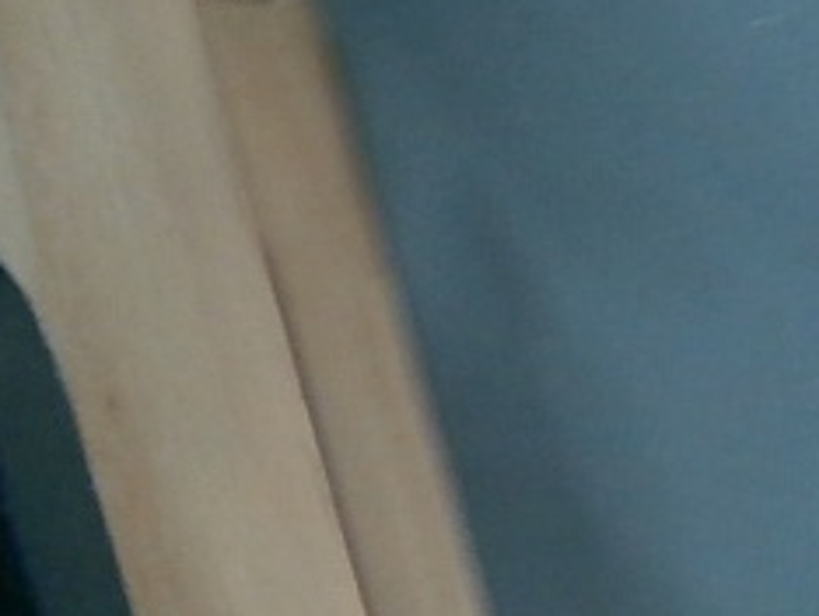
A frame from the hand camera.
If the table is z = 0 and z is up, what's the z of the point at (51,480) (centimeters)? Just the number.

26.8

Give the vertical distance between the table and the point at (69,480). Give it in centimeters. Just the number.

26.6

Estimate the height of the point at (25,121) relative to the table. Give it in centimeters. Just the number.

20.6

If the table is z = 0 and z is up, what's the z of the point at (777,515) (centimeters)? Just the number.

0.0

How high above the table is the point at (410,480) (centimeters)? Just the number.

1.8

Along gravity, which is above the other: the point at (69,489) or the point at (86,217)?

point at (69,489)

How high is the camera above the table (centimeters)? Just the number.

36.6

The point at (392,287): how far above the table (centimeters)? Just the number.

0.0

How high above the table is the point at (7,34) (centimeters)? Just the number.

20.4

